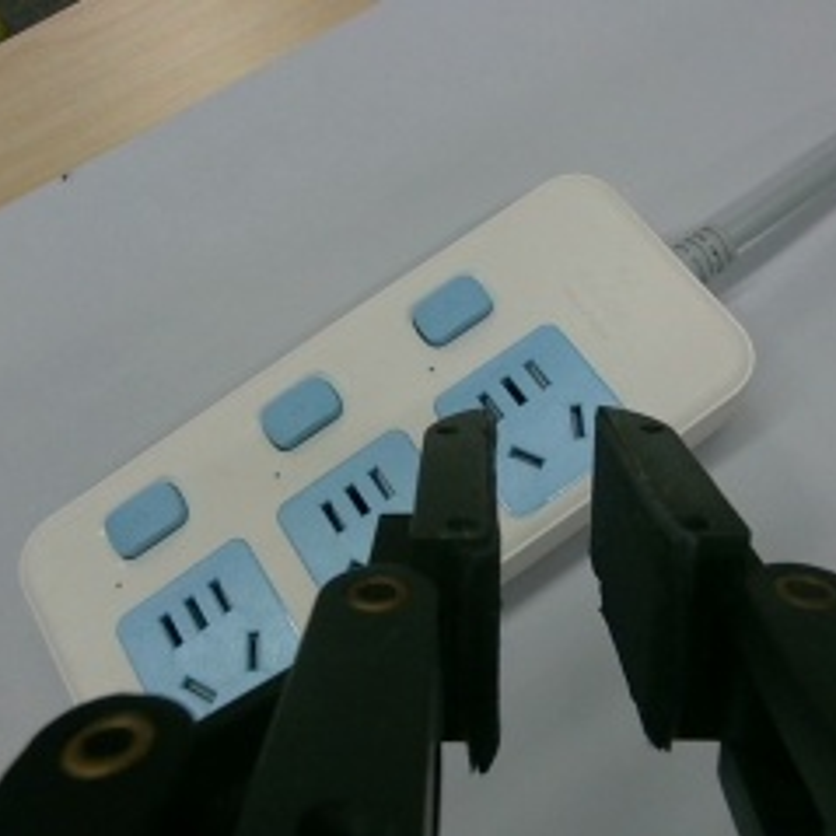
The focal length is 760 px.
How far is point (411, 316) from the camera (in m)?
0.181
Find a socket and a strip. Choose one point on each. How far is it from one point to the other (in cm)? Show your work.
Socket: at (529, 411), depth ≈ 16.9 cm
Strip: at (390, 435), depth ≈ 17.1 cm
Gap across the image ≈ 3.2 cm
Depth gap = 17.1 − 16.9 = 0.2 cm
Total distance = √(gap across the image² + depth gap²) = √(3.2² + 0.2²) = 3.2 cm
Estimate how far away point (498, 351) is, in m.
0.175
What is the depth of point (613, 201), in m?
0.186
